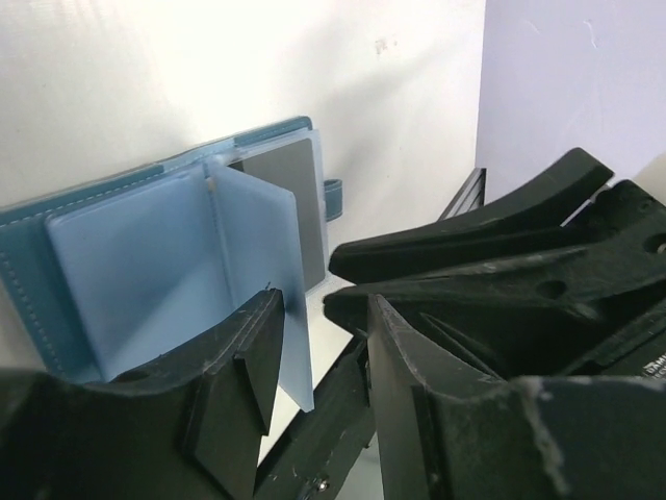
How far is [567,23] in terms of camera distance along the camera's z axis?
0.47m

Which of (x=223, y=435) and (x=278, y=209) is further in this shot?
(x=278, y=209)

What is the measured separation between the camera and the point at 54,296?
12.8cm

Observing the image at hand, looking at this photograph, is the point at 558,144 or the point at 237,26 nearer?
the point at 237,26

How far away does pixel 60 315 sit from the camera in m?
0.13

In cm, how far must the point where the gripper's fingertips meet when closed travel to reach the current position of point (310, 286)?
9.4

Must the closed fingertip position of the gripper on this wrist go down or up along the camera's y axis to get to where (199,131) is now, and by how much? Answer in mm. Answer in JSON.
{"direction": "up", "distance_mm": 66}

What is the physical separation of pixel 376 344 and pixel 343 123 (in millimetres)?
181

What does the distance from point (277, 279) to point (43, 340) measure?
78 millimetres

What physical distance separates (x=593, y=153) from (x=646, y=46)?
0.13m

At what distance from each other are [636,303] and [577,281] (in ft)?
0.06

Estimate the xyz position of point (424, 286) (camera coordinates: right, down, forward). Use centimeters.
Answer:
(3.2, 1.2, 15.2)

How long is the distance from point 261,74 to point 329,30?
6.3cm

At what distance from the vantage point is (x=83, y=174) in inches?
5.17

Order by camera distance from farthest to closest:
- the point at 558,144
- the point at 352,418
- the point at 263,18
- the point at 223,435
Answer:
the point at 558,144
the point at 352,418
the point at 263,18
the point at 223,435

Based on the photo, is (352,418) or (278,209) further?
(352,418)

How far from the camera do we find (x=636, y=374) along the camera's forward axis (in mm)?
147

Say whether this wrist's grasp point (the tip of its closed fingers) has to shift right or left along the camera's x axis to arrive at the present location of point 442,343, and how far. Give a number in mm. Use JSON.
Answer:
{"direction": "right", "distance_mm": 45}

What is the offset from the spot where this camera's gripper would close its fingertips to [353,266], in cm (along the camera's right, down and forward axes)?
(1.2, -1.1, 3.9)

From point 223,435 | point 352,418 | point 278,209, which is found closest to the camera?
point 223,435

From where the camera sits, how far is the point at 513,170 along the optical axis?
0.61 m

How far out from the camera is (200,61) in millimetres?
160

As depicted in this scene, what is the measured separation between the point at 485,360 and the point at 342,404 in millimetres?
215

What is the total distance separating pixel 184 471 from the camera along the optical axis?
64mm

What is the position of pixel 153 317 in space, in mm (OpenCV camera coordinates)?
(-70, 24, 155)

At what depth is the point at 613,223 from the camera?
0.16 m

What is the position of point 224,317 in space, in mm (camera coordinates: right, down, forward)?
(-52, 29, 187)
